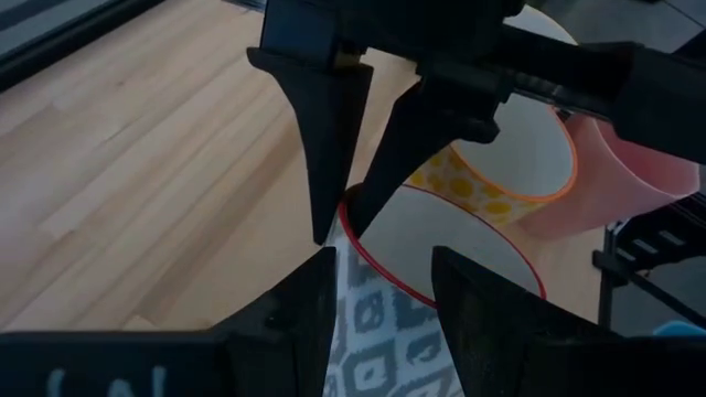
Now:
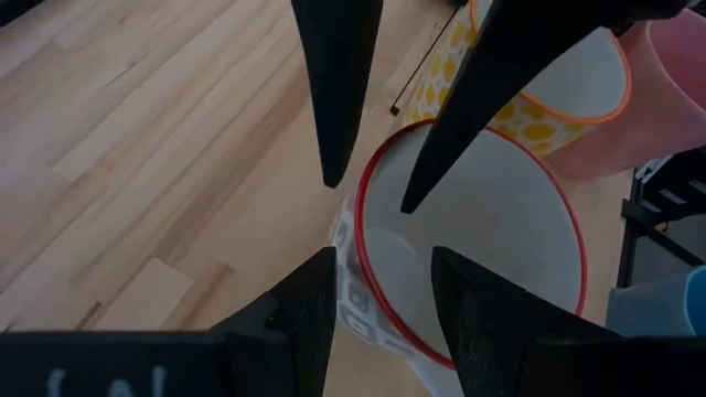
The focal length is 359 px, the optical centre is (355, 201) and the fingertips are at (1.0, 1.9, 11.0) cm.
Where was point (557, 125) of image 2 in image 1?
[512, 202]
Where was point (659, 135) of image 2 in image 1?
[614, 201]
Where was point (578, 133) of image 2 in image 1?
[532, 209]
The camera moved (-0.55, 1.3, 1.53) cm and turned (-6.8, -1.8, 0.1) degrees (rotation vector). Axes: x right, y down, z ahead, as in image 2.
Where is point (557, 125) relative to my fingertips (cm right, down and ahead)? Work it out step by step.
In image 1: (512, 202)
Lens distortion: small
Corrected for the turn = (512, 202) rotated by (6.8, 1.8, -0.1) degrees = (527, 159)
Shift in y = 159 - 125 = 34 px
Pixels from centre = 159 - 201 = -42 px
Depth = (focal length × move down - pixels from centre × move ahead) / shift = (359 × 1.3 - (-42) × 1.53) / 34 = (466.7 - (-64.26)) / 34 = 530.96 / 34 = 15.6 cm
Right of the camera ≈ 8.9 cm
Down from the camera ≈ -3.4 cm
From the fingertips = (right, down, depth) - fingertips = (8.9, -3.4, 15.6) - (1.0, 1.9, 11.0) = (7.9, -5.3, 4.6) cm
If I closed now, would that point be between the fingertips? no
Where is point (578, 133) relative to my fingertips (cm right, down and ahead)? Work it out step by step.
In image 1: (532, 209)
Lens distortion: small
Corrected for the turn = (532, 209) rotated by (6.8, 1.8, -0.1) degrees = (547, 166)
Shift in y = 166 - 133 = 33 px
Pixels from centre = 166 - 201 = -35 px
Depth = (focal length × move down - pixels from centre × move ahead) / shift = (359 × 1.3 - (-35) × 1.53) / 33 = (466.7 - (-53.55)) / 33 = 520.25 / 33 = 15.8 cm
Right of the camera ≈ 10.0 cm
Down from the camera ≈ -3.0 cm
From the fingertips = (right, down, depth) - fingertips = (10.0, -3.0, 15.8) - (1.0, 1.9, 11.0) = (9.0, -4.9, 4.8) cm
If I closed now, would that point be between the fingertips? no
